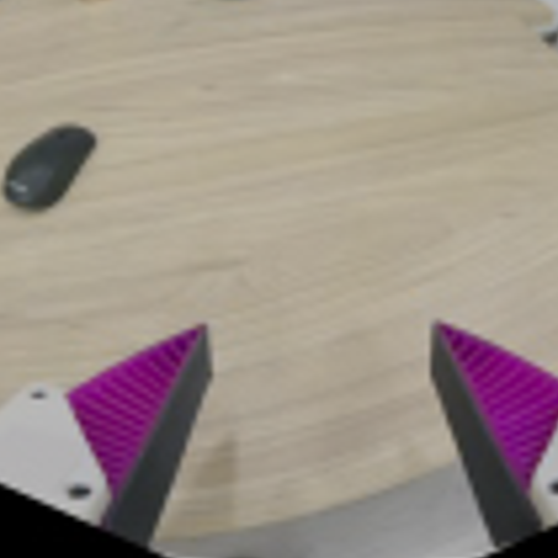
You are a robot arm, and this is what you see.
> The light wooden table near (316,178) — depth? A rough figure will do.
That's 40 centimeters.
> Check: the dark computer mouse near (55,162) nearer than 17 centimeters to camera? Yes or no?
No.
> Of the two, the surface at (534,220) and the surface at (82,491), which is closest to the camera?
The surface at (82,491), it seems.
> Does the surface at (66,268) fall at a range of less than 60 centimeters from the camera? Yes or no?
Yes.
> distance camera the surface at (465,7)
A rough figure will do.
58 centimeters, roughly.
